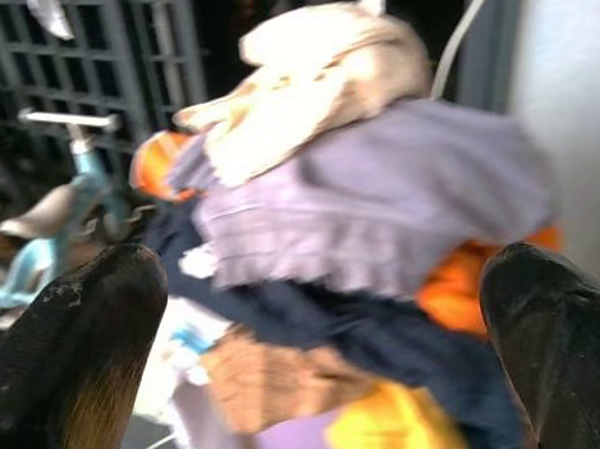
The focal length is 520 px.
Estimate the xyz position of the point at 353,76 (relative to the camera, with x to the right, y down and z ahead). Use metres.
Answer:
(0.035, -0.098, 0.350)

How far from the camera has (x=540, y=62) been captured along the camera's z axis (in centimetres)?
89.0

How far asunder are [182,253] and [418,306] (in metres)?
0.175

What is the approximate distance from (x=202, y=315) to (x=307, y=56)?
0.648 ft

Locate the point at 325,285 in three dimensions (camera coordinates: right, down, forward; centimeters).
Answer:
(1.6, 3.9, 32.7)

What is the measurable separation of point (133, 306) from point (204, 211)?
0.904ft

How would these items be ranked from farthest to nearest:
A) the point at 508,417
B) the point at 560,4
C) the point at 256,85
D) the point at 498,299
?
the point at 560,4, the point at 256,85, the point at 508,417, the point at 498,299

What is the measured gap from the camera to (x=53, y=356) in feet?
0.200

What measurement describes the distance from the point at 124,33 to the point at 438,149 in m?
1.094

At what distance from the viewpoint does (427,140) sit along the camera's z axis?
32.2 cm

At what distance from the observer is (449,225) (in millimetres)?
306

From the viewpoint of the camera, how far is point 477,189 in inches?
12.33

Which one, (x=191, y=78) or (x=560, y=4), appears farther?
(x=191, y=78)

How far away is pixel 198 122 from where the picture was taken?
441mm

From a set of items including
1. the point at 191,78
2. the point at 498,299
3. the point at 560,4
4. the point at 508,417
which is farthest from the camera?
the point at 191,78

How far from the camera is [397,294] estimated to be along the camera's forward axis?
0.316 meters

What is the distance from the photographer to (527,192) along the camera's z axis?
325 millimetres

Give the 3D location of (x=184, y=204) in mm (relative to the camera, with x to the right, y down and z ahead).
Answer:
(-93, -16, 422)

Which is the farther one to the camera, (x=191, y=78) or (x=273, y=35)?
(x=191, y=78)

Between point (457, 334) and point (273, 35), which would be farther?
point (273, 35)

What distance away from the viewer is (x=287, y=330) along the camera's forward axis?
1.106 feet

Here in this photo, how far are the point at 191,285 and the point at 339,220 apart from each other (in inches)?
5.20

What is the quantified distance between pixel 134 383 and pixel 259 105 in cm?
31.7
